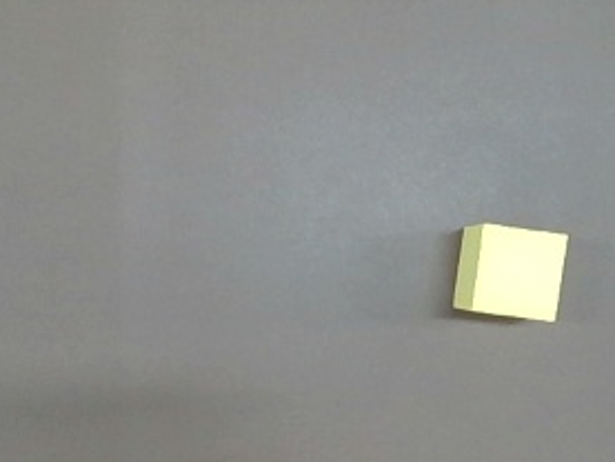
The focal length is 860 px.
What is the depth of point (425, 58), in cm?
64.3
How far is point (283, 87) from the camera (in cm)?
64.4
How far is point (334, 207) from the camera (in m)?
0.65
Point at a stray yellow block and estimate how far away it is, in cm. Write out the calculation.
Position in the image: (513, 267)
Edge pixels: (504, 316), (516, 226)
Size in pixels = sqrt((516 - 504)^2 + (316 - 226)^2) = 91 px
Actual size: about 6.3 cm
Depth = focal length * actual size / size in pixels = 860 * 6.3 / 91 = 59.5 cm
